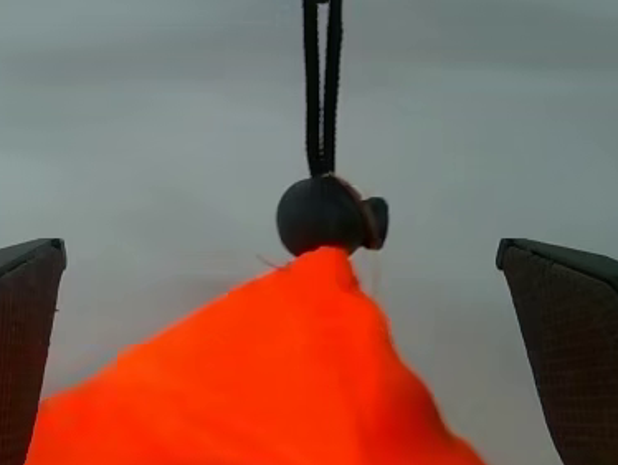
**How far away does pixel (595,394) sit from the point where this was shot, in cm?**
Approximately 8.3 centimetres

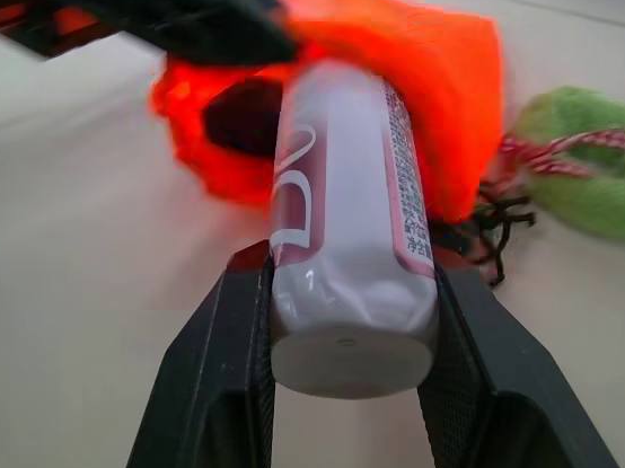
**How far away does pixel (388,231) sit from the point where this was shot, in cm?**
Approximately 7.5 centimetres

